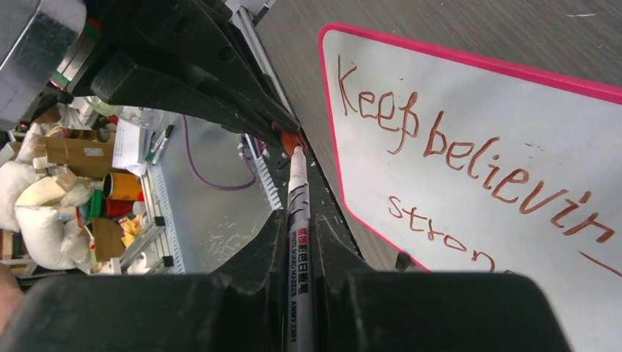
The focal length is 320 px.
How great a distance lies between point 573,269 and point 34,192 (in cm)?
335.0

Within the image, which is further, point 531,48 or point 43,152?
point 43,152

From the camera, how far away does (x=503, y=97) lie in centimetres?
19.6

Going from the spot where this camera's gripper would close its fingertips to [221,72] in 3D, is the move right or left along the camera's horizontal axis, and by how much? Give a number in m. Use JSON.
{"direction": "left", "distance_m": 0.040}

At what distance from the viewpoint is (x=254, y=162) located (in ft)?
2.153

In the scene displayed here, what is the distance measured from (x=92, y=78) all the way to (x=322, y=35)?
21.7cm

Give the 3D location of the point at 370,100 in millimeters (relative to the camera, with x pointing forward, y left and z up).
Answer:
(295, -58, 74)

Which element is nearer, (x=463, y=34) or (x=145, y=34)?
(x=145, y=34)

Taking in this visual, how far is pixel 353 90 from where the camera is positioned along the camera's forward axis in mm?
306

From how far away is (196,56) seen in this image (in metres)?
0.142

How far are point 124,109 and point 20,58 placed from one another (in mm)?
863

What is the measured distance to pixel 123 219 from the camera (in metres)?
2.612

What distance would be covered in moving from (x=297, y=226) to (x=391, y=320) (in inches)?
3.95

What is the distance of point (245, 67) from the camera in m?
0.166

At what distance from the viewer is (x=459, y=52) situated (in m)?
0.205

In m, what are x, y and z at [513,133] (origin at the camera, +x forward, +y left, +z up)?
(0.204, -0.134, 0.030)

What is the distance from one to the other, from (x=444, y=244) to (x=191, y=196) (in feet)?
2.099

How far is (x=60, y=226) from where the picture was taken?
260.8cm

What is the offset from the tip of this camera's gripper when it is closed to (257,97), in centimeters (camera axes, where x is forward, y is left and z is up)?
(3.2, 2.6, 6.5)

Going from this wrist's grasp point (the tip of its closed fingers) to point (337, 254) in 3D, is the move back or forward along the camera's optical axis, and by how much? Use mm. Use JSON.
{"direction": "back", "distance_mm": 57}

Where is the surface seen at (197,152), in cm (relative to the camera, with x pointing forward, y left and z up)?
(79.9, 27.6, 6.8)

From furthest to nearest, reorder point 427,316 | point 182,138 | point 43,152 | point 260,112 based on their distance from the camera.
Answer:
point 43,152 → point 182,138 → point 260,112 → point 427,316

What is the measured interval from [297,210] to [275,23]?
24.50 inches

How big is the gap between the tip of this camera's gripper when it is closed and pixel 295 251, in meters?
0.034

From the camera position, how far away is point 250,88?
6.93 inches

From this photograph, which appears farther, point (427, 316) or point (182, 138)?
point (182, 138)

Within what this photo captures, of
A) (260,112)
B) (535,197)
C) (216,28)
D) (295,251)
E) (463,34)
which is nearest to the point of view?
(295,251)
